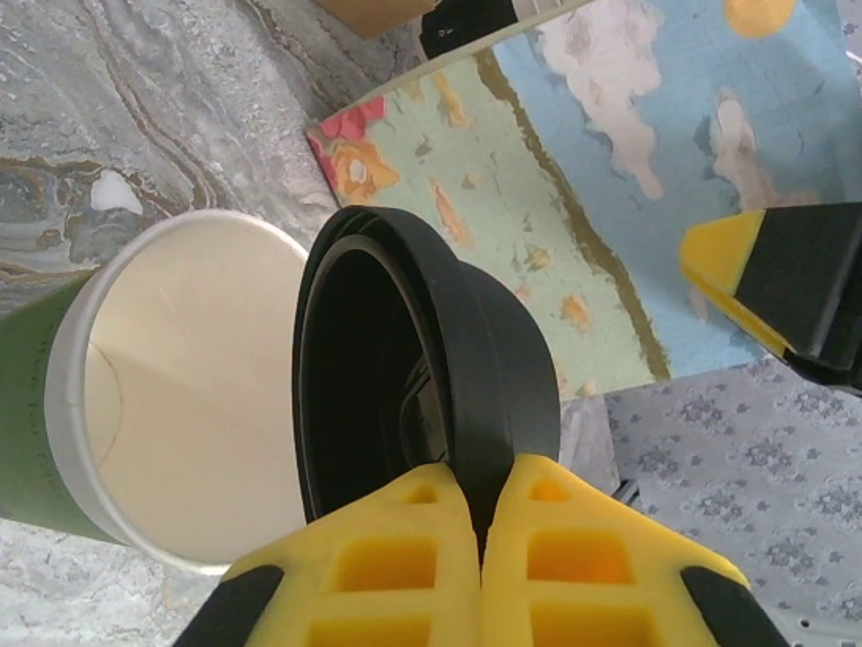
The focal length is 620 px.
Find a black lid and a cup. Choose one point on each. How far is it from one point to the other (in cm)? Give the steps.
Black lid: pixel (433, 322), depth ≈ 9.0 cm
Cup: pixel (123, 403), depth ≈ 23.5 cm
Difference across the image ≈ 13.4 cm
Depth difference = 23.5 - 9.0 = 14.5 cm
Distance = √(difference across the image² + depth difference²) = √(13.4² + 14.5²) = 19.7 cm
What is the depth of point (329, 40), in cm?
40.0
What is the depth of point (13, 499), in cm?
15.0
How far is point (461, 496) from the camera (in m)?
0.078
